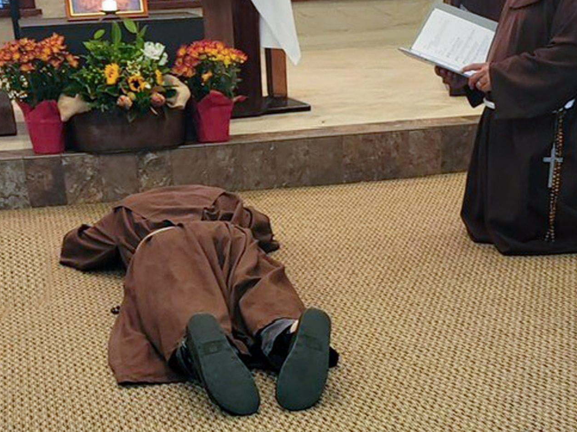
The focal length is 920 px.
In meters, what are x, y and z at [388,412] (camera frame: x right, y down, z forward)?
(0.21, 0.42, 1.95)

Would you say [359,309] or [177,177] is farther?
[177,177]

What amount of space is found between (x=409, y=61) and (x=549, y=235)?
118 inches

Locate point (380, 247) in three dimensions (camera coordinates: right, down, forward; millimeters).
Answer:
(301, 103, 2979)

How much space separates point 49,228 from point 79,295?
0.72 meters

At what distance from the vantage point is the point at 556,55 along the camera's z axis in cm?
264

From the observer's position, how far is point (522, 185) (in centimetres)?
286

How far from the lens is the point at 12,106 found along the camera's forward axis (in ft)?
12.7

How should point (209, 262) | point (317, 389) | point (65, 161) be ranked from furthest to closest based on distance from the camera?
point (65, 161)
point (209, 262)
point (317, 389)

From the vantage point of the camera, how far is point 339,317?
244 centimetres

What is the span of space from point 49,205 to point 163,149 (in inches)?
19.3

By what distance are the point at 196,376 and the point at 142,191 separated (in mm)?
1698

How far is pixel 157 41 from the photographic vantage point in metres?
4.00

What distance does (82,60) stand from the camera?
3.83 m

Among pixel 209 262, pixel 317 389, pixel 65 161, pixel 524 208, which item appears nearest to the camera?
pixel 317 389

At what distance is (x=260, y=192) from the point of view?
12.1 ft

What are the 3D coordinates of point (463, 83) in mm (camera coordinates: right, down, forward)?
(562, -427, 2940)

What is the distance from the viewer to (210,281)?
7.33 feet

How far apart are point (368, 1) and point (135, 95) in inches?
140

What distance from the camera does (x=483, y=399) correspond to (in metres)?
1.99

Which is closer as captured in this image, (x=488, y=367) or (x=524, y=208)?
(x=488, y=367)

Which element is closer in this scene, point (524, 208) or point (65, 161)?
point (524, 208)

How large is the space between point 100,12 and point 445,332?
94.7 inches
